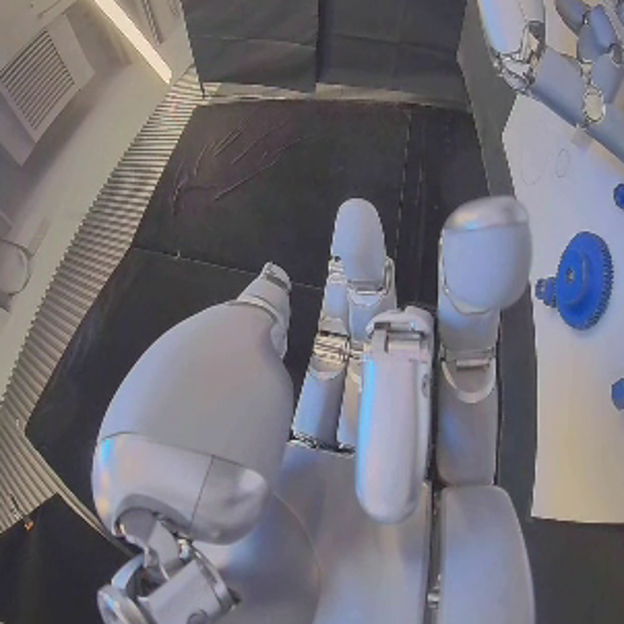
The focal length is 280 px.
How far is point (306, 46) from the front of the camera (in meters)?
1.043

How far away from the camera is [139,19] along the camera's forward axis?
186.4cm

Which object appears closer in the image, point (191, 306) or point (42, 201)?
point (191, 306)

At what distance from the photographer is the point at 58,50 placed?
3.976 ft

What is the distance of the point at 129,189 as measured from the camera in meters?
1.343

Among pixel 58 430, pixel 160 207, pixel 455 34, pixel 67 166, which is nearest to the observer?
pixel 58 430

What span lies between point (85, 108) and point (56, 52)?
1.882 ft

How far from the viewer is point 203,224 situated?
1127 millimetres

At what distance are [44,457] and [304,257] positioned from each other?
3.748 feet

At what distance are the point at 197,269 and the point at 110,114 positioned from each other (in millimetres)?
1779

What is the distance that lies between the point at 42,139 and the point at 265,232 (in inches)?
88.06

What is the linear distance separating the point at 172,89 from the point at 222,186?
1171 mm

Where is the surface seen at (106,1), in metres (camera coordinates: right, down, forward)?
(-1.154, -1.432, 0.927)

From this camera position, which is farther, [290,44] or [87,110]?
[87,110]

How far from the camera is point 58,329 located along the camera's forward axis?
1007 millimetres

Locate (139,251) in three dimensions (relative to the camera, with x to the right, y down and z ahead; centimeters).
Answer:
(-82.1, -22.6, 116.3)

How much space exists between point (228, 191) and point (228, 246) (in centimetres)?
24.1

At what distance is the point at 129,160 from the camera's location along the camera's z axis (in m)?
1.452

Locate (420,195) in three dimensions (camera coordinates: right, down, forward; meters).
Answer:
(0.420, -0.349, 0.996)

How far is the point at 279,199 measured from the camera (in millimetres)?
1086

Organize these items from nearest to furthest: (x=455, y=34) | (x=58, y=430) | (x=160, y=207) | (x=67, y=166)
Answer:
(x=58, y=430) < (x=455, y=34) < (x=160, y=207) < (x=67, y=166)

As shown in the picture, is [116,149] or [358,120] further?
[116,149]

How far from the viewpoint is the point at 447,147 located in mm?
1053
